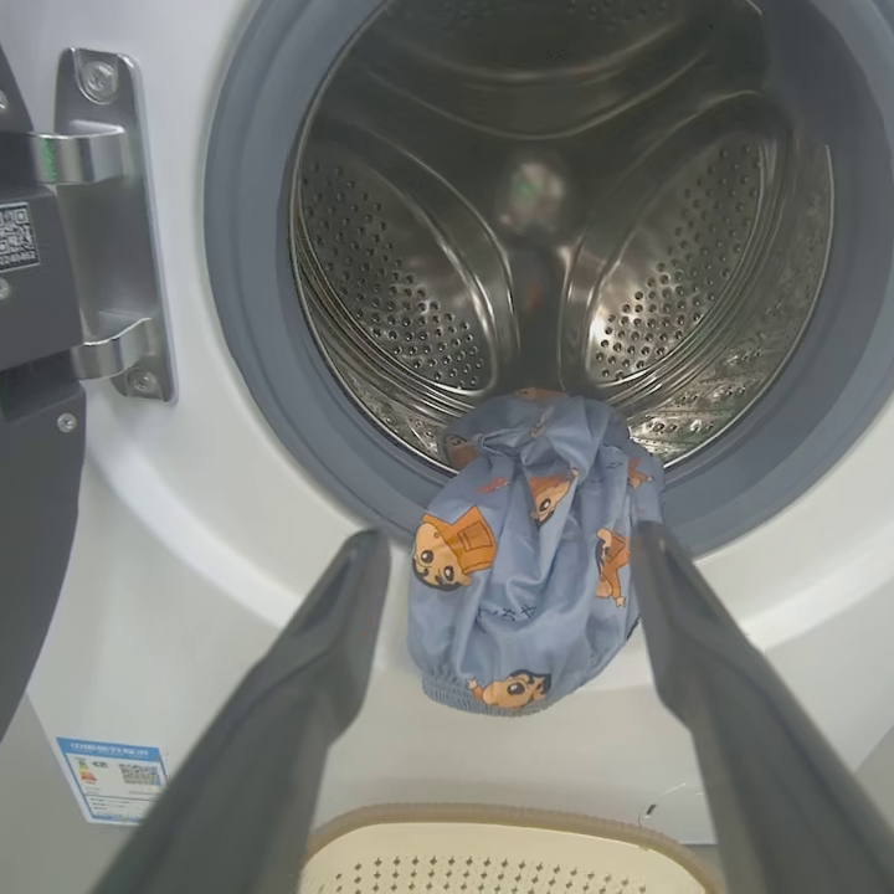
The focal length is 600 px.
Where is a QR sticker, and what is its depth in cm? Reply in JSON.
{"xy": [11, 236], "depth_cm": 18.0}
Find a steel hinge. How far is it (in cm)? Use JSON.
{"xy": [104, 225], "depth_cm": 22.0}
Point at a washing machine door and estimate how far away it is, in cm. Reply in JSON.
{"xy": [22, 520], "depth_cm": 21.1}
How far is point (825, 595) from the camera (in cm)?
35.4
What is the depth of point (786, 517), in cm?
33.7
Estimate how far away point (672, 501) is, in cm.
35.9
